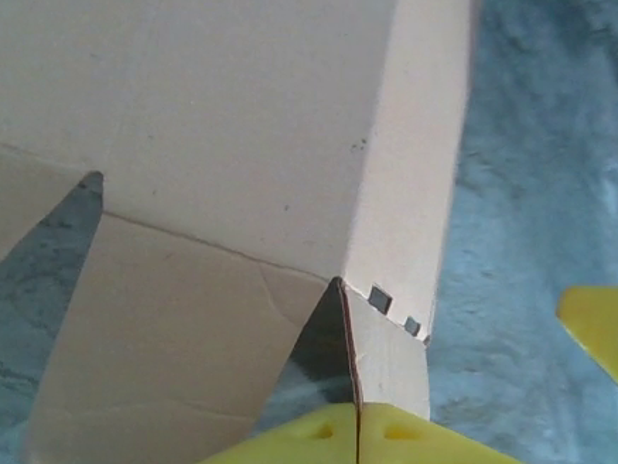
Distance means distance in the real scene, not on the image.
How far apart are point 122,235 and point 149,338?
0.028 metres

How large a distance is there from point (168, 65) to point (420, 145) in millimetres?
108

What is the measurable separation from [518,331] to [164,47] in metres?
0.229

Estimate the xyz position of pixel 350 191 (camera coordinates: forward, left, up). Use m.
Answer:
(0.187, -0.014, 0.014)

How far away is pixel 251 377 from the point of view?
6.52 inches

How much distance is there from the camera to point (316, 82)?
0.593 feet

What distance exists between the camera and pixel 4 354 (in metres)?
0.132

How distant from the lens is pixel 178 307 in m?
0.154

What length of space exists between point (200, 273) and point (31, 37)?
71mm

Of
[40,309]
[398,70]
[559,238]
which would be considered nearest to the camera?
[40,309]

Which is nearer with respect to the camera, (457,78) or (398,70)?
(398,70)

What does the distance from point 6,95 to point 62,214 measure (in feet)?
0.098

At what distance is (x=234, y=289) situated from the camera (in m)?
0.164

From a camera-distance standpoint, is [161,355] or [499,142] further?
[499,142]

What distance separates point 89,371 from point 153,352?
0.052ft

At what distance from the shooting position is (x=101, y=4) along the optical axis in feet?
0.468

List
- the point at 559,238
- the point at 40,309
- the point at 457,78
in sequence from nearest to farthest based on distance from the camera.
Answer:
1. the point at 40,309
2. the point at 457,78
3. the point at 559,238

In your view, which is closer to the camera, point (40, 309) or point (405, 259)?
point (40, 309)

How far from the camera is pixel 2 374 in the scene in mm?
132

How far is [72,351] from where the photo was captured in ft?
0.461

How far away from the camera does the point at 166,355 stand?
0.499ft

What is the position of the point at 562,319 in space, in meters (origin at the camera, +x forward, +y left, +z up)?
(0.234, -0.110, -0.038)

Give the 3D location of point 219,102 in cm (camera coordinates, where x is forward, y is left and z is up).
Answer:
(16.2, 2.6, 3.7)
